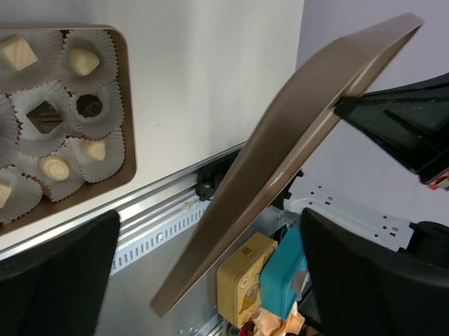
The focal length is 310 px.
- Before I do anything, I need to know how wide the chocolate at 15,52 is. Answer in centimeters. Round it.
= 3
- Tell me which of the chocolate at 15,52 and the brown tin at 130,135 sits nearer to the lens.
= chocolate
